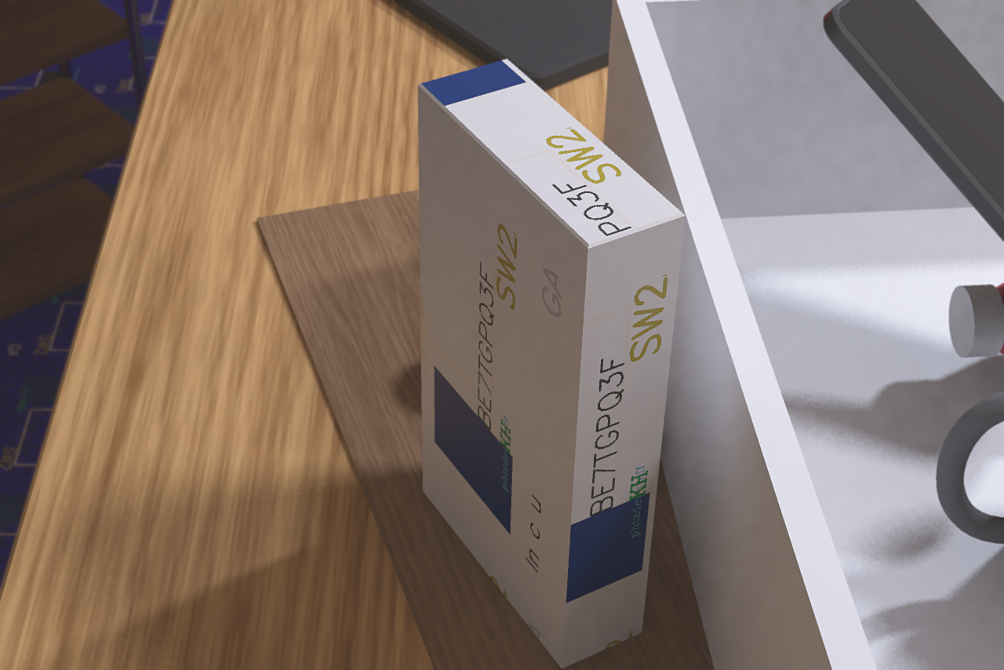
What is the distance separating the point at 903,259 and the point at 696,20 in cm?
15.1

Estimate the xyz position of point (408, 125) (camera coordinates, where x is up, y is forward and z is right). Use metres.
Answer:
(0.108, 0.902, -0.048)

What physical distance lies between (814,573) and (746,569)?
7.0 centimetres

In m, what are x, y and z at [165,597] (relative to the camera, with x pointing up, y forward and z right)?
(-0.097, 0.646, -0.124)

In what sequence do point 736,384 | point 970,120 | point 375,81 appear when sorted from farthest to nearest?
point 375,81
point 970,120
point 736,384

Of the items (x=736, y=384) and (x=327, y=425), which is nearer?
(x=736, y=384)

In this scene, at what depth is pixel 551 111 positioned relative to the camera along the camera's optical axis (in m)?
0.559

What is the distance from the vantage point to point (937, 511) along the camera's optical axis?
2.238 feet

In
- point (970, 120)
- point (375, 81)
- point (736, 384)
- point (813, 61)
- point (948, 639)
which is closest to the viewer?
point (736, 384)

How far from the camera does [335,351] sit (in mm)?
756

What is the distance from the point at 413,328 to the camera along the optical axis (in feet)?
2.522

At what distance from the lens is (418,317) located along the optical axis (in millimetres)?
775

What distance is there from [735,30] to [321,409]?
0.807ft

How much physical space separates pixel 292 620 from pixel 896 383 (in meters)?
0.278

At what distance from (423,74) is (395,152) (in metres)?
0.077

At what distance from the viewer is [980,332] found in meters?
0.710

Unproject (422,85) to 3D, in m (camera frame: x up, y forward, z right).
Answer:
(0.082, 0.571, -0.026)

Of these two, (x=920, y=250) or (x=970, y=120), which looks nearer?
(x=970, y=120)

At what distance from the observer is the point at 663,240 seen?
20.41 inches

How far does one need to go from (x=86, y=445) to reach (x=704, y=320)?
0.868ft

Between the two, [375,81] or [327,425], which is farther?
[375,81]

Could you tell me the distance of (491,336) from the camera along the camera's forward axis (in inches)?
22.96

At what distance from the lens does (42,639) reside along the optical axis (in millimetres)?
630
